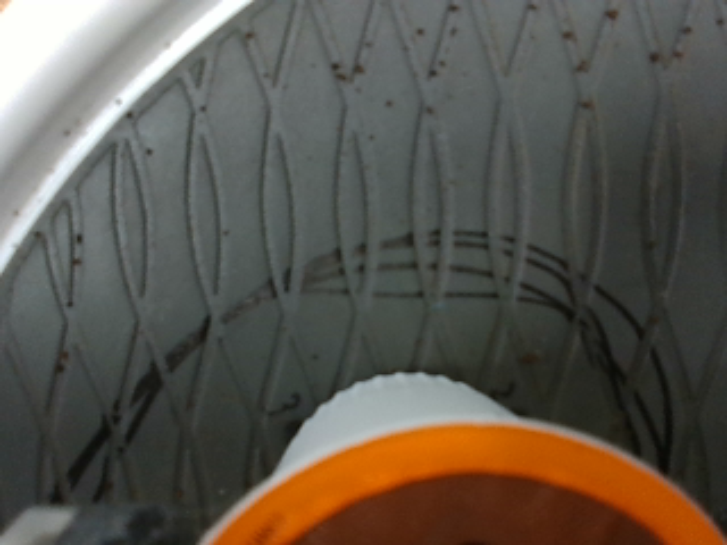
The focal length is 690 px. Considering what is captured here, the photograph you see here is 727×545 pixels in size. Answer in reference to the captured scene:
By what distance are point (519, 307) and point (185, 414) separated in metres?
0.049

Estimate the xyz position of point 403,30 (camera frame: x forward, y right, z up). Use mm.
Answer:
(89, 4, 31)

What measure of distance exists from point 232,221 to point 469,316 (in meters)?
0.035

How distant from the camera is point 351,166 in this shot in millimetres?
92

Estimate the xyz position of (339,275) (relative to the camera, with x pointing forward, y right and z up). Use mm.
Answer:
(95, -5, -1)

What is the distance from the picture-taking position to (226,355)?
3.82 inches

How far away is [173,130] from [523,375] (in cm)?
5.7

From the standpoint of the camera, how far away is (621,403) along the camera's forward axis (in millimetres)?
95

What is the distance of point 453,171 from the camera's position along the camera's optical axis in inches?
3.61

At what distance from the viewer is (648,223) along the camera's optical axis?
3.59 inches

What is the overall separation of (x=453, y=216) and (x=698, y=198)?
0.031 m

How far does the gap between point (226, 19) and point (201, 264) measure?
0.106 feet

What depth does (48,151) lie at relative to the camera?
9.1cm

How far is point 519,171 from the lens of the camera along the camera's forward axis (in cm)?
9.1

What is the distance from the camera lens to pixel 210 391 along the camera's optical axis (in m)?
0.098

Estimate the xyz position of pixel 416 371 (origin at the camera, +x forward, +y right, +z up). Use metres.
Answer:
(0.096, 0.006, -0.014)

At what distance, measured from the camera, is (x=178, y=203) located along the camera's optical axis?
0.094 meters
